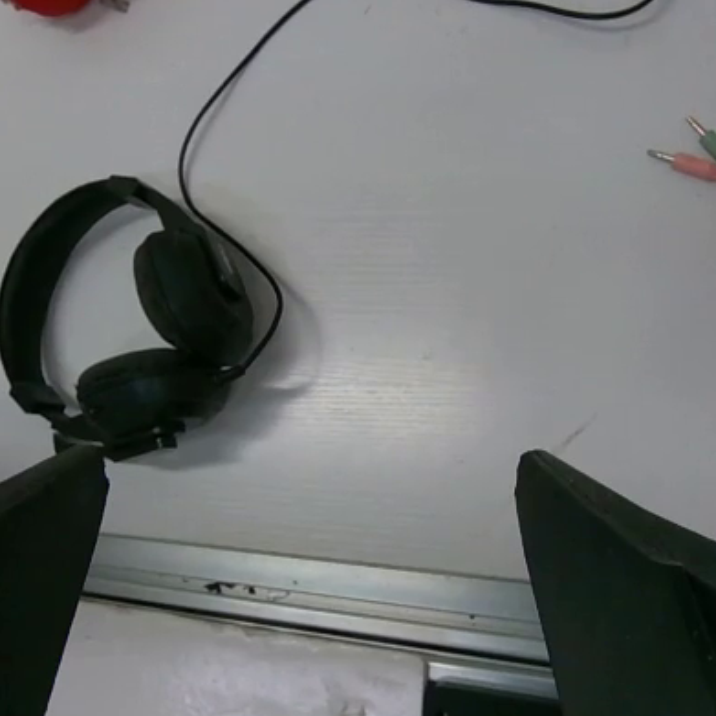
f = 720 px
The earcup seen at column 198, row 314 measures 45mm across.
Along the camera's viewing axis, the pink plug seen at column 691, row 165 is 372mm out.
The longest measurement of the earcup seen at column 198, row 314 is around 86mm.
In the real scene, the pink plug seen at column 691, row 165 and the earcup seen at column 198, row 314 are separated by 272mm, point to point.
